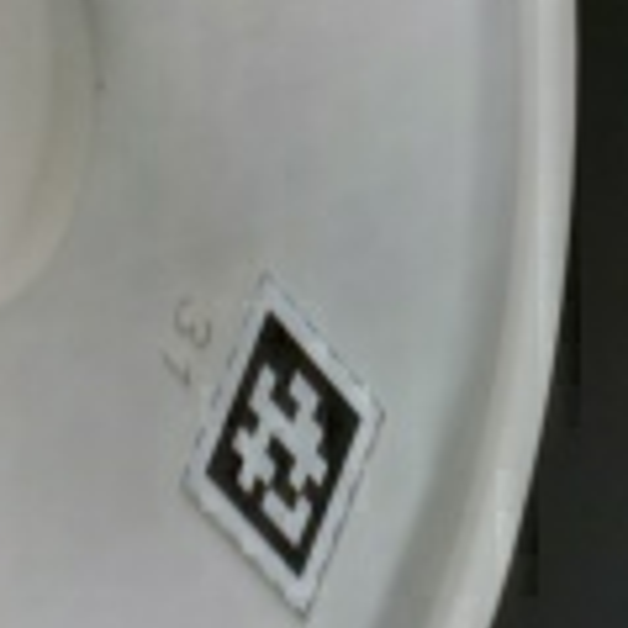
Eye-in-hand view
- How far from the camera would you say the square tag at <287, 451> is? Measure in mm. No need to be exact. Format: JSON
- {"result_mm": 148}
- Estimate the distance from the camera to the surface at <577, 472>. Measure in mm. No need to be exact. Format: JSON
- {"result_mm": 153}
- How far from the square tag at <287, 451> is the disc at <139, 588>? Measure in mm. No need to be exact. Format: JSON
- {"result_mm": 28}
- Can you tell how far the disc at <139, 588> is from the camera? Measure in mm. No need to be exact. Format: JSON
- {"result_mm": 148}
